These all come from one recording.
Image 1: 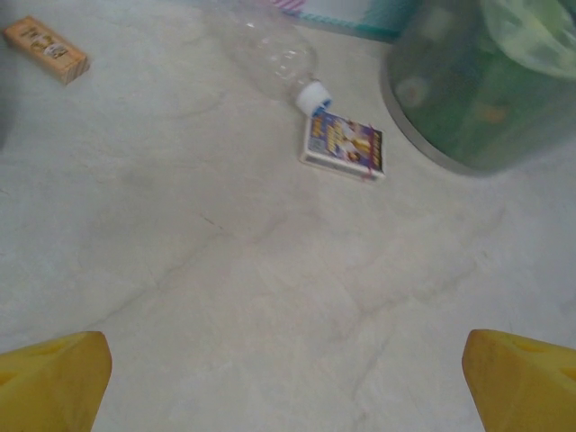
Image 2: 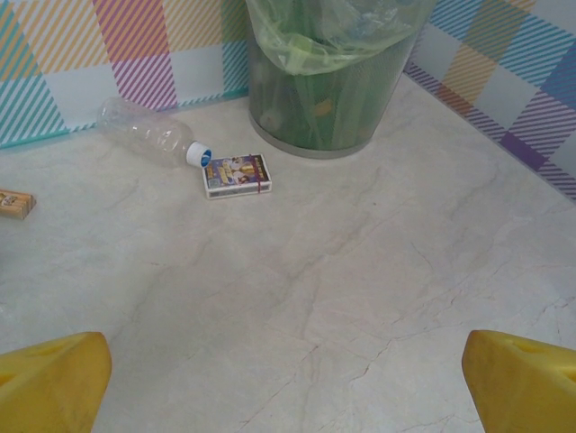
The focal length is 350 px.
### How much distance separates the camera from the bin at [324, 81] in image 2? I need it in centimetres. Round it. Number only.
43

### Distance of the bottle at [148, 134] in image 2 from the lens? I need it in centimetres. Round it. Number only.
46

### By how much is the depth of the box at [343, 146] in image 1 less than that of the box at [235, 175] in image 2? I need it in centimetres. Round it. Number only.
12

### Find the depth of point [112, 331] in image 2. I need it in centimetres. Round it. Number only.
35

